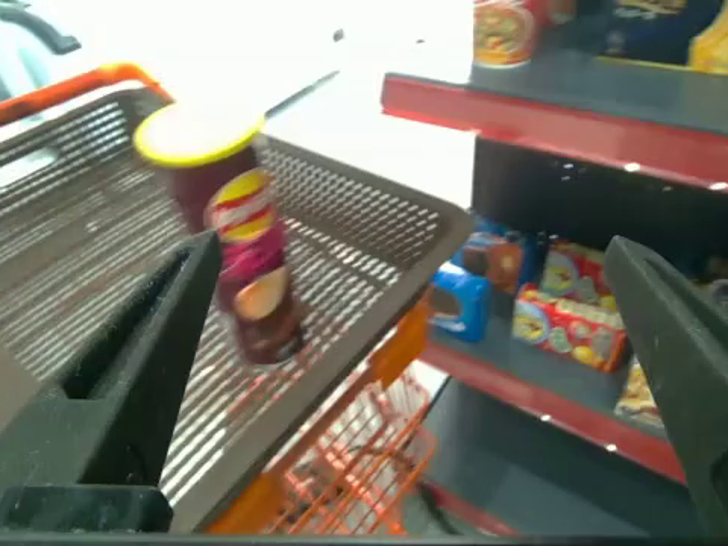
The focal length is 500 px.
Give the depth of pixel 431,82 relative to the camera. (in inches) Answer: about 19.1 in
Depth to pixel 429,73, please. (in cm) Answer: about 49.5 cm
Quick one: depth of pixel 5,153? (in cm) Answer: about 56.8 cm
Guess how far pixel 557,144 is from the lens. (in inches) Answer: about 17.5 in
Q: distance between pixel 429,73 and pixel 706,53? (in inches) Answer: about 10.1 in
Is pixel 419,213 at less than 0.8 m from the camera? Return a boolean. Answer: true
